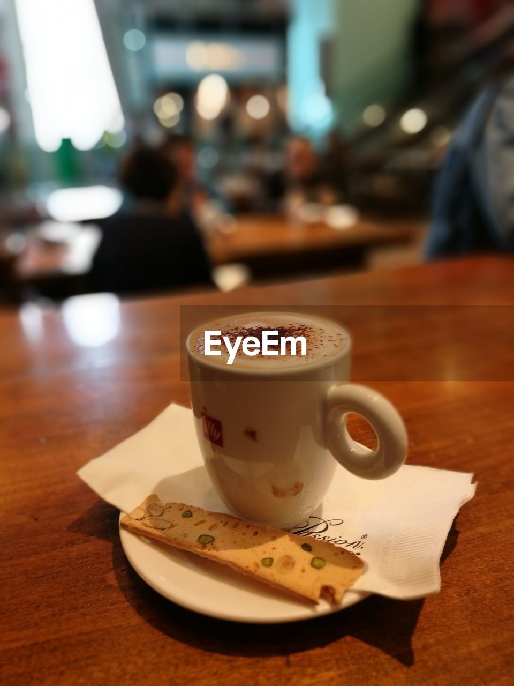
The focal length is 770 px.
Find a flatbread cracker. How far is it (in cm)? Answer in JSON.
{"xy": [250, 548], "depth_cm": 36.6}
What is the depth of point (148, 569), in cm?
36.1
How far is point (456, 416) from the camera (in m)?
0.531
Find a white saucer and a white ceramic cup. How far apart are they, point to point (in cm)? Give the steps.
White saucer: at (218, 587), depth ≈ 35.3 cm
White ceramic cup: at (287, 434), depth ≈ 37.0 cm
Offset across the image ≈ 7.5 cm
Depth offset = 37.0 − 35.3 = 1.7 cm
Straight-line distance = √(offset across the image² + depth offset²) = √(7.5² + 1.7²) = 7.7 cm
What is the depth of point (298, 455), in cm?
37.7
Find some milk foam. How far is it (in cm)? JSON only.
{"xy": [286, 326], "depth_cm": 41.2}
